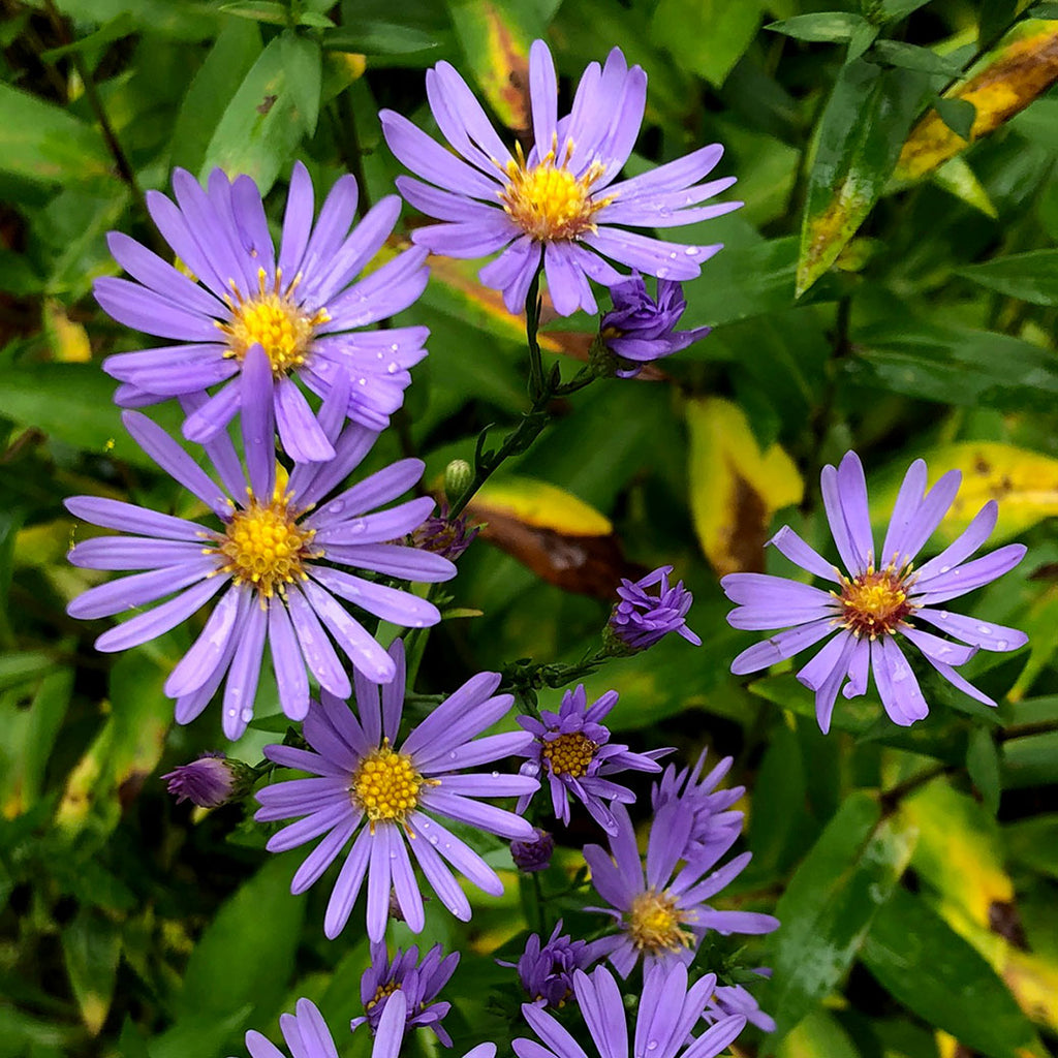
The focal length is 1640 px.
Exceeds 2.2 centimetres in width: the green leaf at (833,906)? True or false?
False.
I need the width of the purple aster flower at (262,562). Use a full sentence.
The true width of the purple aster flower at (262,562) is 2.9 centimetres.
Let me know the depth of the yellow disc floret at (266,546). Use a full sentence.
From the lens, the yellow disc floret at (266,546) is about 12.7 centimetres away.
Which of the purple flower bud at (645,323) and the green leaf at (833,906) is at the front, depth-wise? Use a full sentence.
In the comparison between the purple flower bud at (645,323) and the green leaf at (833,906), the closer to the camera is the purple flower bud.
